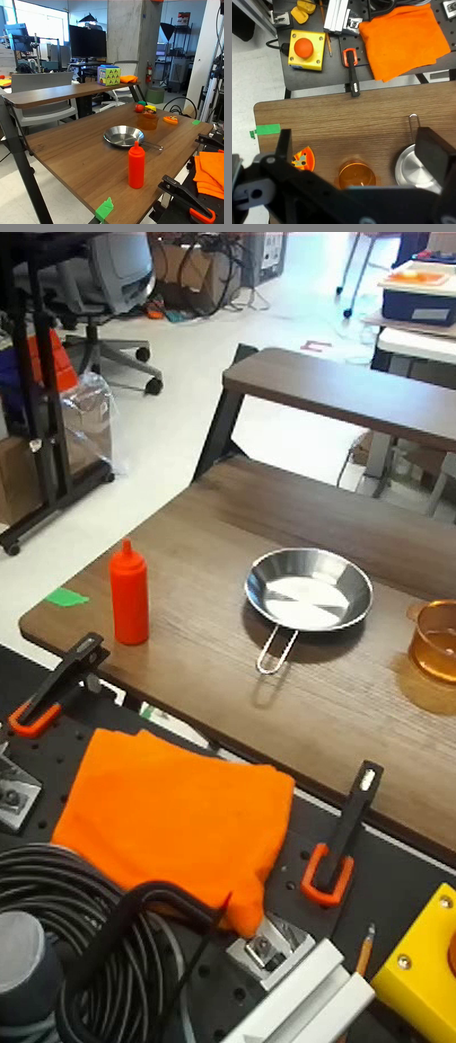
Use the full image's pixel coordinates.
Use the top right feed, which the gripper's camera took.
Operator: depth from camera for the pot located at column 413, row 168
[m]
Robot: 0.571
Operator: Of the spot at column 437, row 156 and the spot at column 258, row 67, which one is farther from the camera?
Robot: spot at column 258, row 67
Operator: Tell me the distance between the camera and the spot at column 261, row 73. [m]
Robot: 1.194
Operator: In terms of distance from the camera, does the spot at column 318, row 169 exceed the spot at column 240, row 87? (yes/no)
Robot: no
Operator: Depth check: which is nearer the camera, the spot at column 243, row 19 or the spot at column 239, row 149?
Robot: spot at column 243, row 19
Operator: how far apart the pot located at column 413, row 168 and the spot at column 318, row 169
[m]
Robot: 0.226
